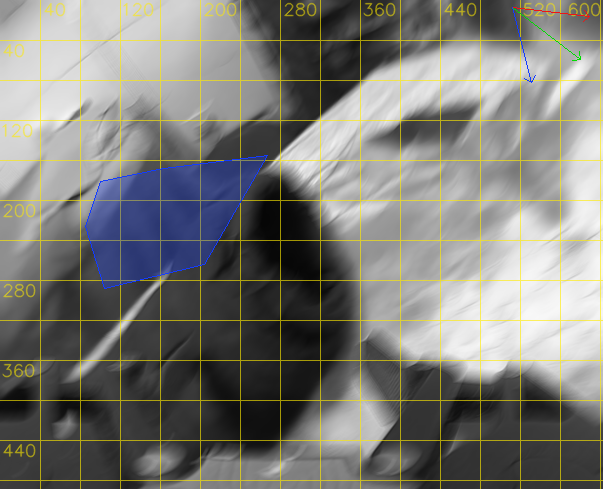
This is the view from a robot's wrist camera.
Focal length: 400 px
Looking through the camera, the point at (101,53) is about 95 centimeters away.
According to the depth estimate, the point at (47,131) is 99 centimeters from the camera.
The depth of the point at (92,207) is 66 centimeters.
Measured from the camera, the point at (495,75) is 40 centimeters away.
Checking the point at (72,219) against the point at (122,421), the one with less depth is the point at (122,421).
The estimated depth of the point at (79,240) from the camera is 65 centimeters.
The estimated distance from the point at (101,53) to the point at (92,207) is 60 centimeters.
